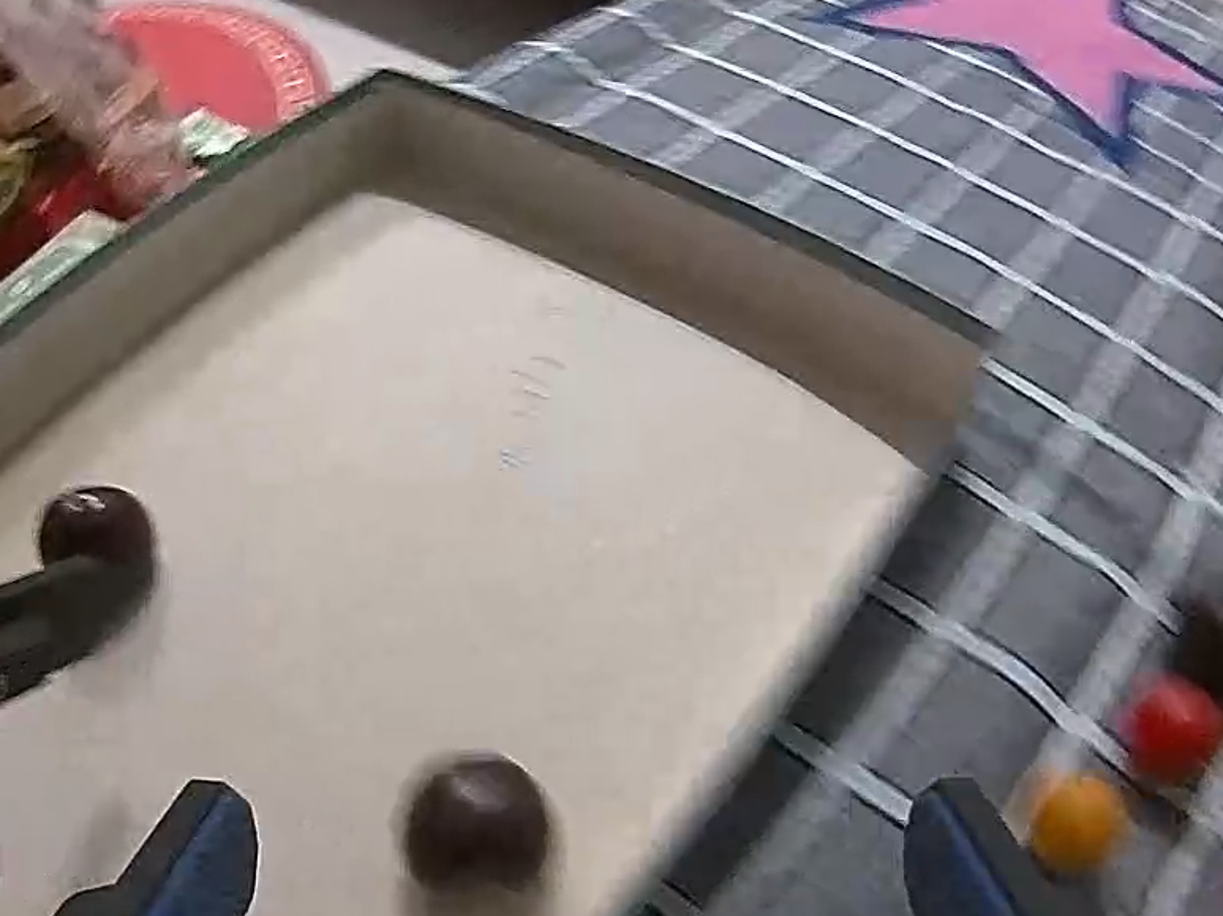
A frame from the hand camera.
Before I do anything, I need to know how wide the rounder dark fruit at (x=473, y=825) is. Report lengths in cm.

Just about 2.6 centimeters.

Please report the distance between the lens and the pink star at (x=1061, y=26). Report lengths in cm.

38.4 centimeters from the camera.

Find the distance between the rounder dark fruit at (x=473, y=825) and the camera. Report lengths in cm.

16.2 centimeters from the camera.

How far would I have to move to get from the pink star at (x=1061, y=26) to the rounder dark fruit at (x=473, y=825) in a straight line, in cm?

Best guess: 45.1 centimeters.

